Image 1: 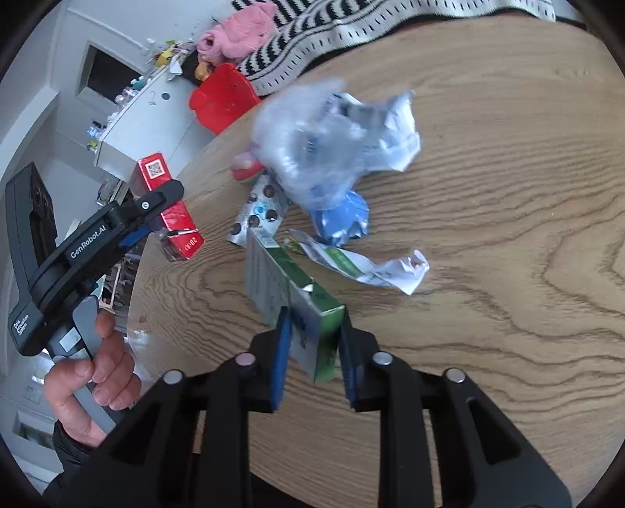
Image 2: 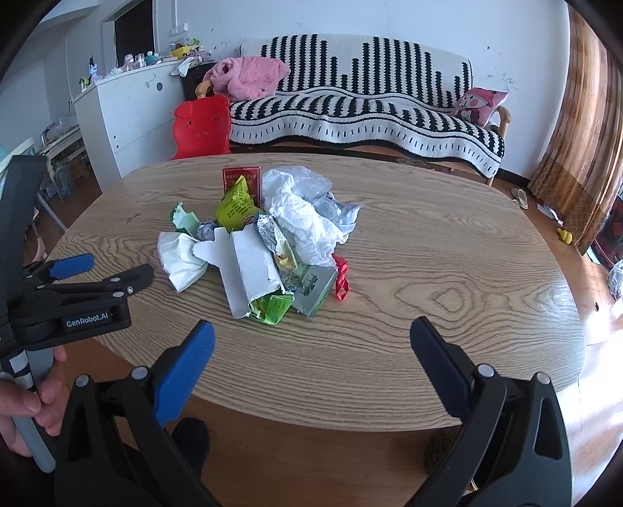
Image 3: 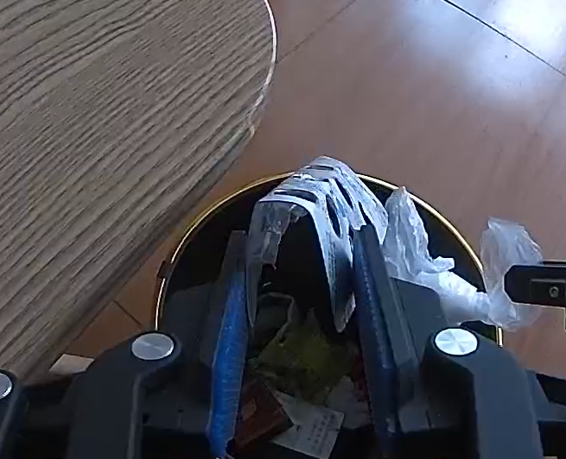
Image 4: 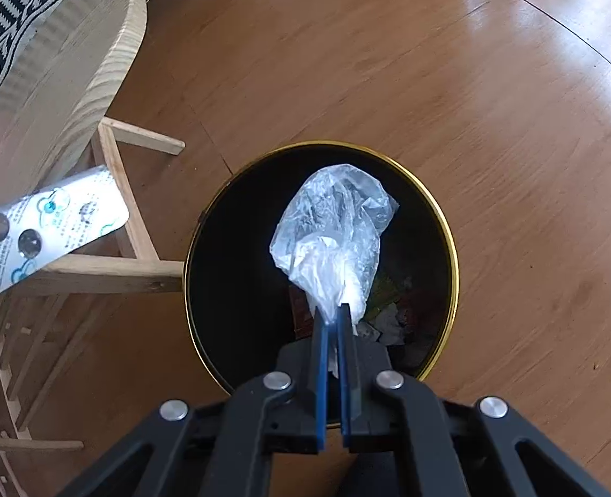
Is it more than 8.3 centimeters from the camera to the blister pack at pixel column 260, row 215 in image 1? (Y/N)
Y
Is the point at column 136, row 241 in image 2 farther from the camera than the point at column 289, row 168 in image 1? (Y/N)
Y
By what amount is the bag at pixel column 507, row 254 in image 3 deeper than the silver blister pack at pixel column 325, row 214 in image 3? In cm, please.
14.0 centimeters
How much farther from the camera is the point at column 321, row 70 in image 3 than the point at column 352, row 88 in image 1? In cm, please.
57.0 centimeters
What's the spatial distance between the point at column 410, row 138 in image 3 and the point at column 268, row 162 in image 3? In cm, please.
21.8 centimeters
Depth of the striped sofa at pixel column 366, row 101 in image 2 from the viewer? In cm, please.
98.5 centimeters
